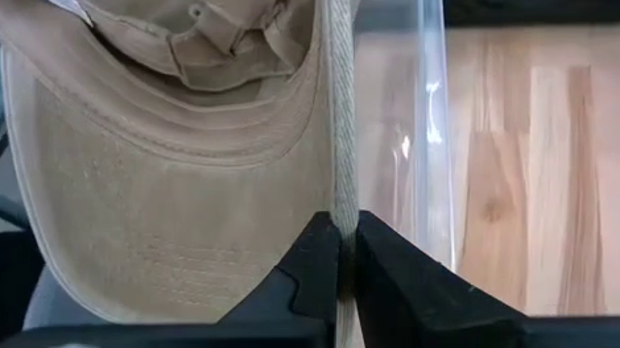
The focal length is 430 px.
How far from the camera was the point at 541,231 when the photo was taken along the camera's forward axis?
0.985 feet

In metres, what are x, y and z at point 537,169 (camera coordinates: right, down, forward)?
(0.172, -0.004, 0.323)

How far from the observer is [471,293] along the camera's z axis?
6.6 cm

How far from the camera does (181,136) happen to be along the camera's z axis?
183mm

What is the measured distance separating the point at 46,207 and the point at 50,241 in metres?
0.014

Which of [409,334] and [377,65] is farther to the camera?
[377,65]

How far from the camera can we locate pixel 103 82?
0.183m

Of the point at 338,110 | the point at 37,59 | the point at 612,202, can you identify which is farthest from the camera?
the point at 612,202

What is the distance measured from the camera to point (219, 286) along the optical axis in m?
0.175

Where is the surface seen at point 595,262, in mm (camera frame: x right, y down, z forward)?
(188, 58, 281)

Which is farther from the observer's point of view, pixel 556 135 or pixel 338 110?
pixel 556 135

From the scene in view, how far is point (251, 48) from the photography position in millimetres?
200

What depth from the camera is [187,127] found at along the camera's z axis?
0.185m

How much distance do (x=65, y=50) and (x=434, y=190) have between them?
26.5cm

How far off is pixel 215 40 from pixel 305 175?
0.085 m

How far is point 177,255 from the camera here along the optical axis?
0.180m

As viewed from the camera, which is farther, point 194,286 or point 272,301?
point 194,286

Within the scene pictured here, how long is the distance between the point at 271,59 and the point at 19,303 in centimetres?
71.4

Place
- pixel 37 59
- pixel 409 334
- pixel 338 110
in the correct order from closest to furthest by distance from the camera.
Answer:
pixel 409 334 → pixel 338 110 → pixel 37 59

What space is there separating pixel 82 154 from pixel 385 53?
0.942ft

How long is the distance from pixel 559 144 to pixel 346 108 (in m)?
0.294

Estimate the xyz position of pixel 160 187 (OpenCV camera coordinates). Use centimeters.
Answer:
(-6.4, 0.6, 18.3)

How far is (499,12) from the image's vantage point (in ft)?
1.281
